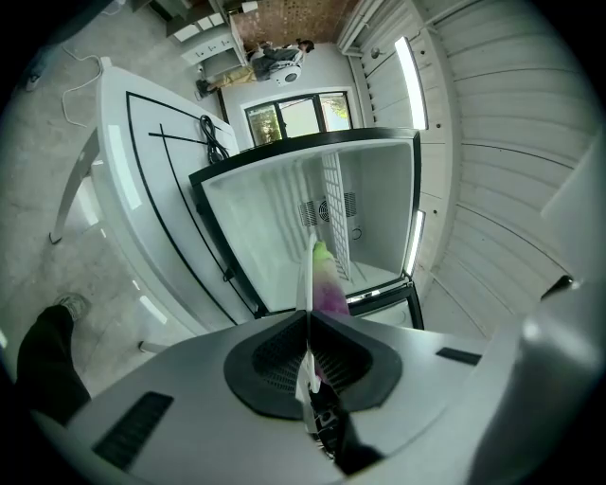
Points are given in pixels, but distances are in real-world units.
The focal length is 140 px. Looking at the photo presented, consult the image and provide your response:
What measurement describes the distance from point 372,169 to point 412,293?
382 millimetres

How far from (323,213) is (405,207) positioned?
25.9cm

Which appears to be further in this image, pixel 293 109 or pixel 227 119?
pixel 293 109

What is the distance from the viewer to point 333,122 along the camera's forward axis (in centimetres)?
255.8

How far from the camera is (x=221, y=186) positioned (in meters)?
0.26

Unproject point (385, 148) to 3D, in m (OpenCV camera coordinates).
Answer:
(0.194, -0.222, 0.280)

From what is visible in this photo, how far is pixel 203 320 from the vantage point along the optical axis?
215mm

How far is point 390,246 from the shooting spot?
0.40 metres

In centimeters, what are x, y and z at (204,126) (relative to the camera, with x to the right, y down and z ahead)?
(-28.1, -32.3, 28.9)

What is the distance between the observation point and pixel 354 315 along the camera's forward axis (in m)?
0.35

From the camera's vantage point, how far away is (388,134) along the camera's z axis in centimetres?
21.2

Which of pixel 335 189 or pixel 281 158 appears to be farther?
pixel 335 189

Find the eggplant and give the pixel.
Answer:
(330, 287)

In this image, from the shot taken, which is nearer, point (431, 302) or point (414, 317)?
point (414, 317)

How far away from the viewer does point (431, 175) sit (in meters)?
1.54

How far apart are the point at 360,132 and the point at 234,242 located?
0.33 m

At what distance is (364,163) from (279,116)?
10.639ft

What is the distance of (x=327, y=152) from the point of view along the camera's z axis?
268 mm
